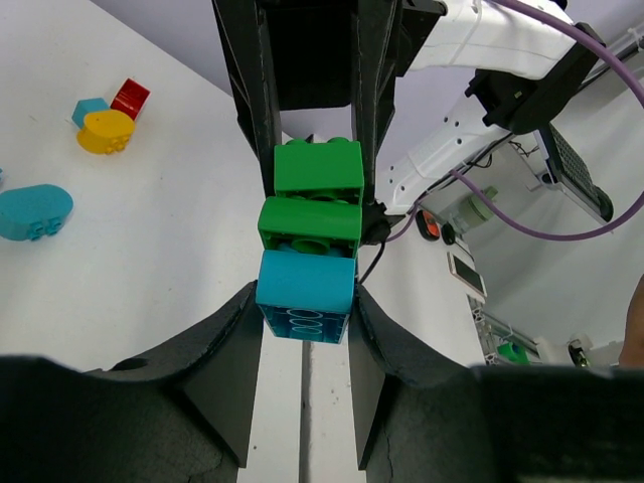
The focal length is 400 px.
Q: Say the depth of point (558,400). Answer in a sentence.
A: From the viewpoint of this photo, point (558,400) is 1.2 inches away.
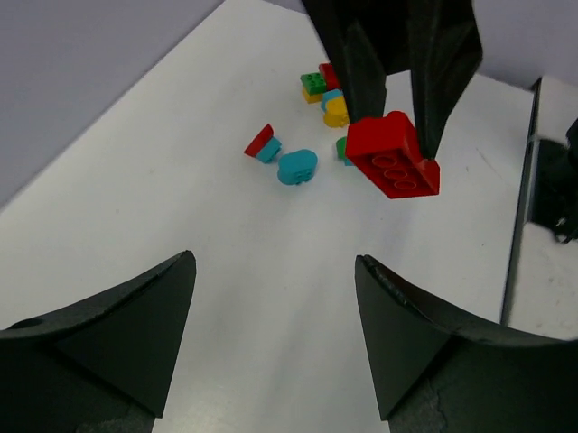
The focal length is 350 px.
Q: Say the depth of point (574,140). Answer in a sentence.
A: From the viewpoint of this photo, point (574,140) is 20.0 inches away.
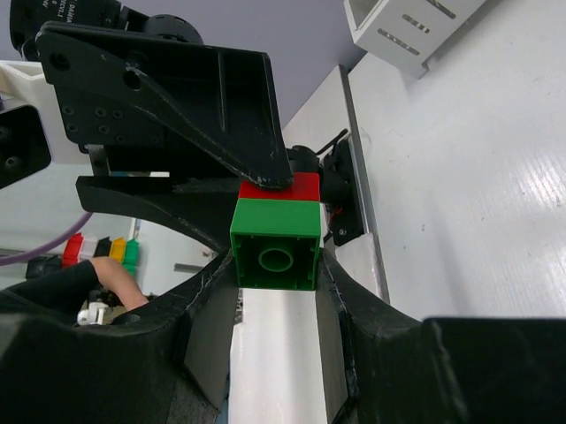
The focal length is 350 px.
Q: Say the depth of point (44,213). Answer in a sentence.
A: From the viewpoint of this photo, point (44,213) is 95.8 inches away.
